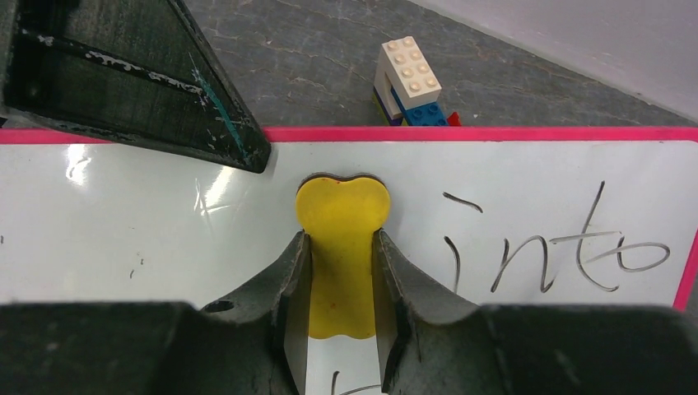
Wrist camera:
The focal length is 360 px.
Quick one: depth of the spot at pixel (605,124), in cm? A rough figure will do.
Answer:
40 cm
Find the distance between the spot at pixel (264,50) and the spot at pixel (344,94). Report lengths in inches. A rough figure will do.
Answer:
4 in
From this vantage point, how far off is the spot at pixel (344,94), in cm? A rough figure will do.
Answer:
40 cm
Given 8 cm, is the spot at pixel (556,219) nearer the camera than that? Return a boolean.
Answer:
false
